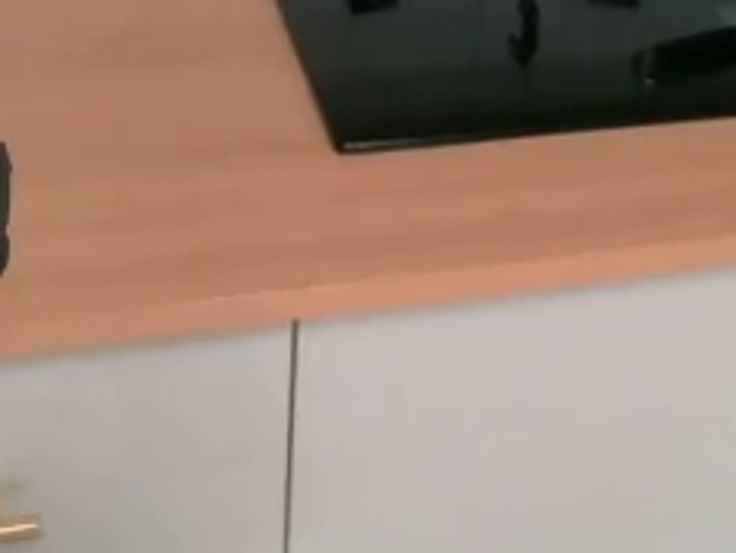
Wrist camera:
Q: Please give distance of point <668, 478> from point <358, 127>. Give it in cm. Just the number.
A: 34.3
Q: How far does the camera sit from point <23, 358> (cm)? Just the number.
A: 47.0
Q: For this image, determine the depth of point <358, 127>. Give it in cm. Just the number.
A: 57.2
Q: Estimate depth: point <639, 127>. Give it in cm. Just the number.
A: 60.1
Q: If I drew a straight line from point <67, 551> to point <191, 526>, how long would it be (cm)? Just the number.
A: 7.1
Q: I need to know: is point <191, 526> over 25cm from the camera? Return a boolean.
A: True
Q: How far does point <668, 478> lie from the point of view of this shot (cm)? Just the number.
A: 73.2
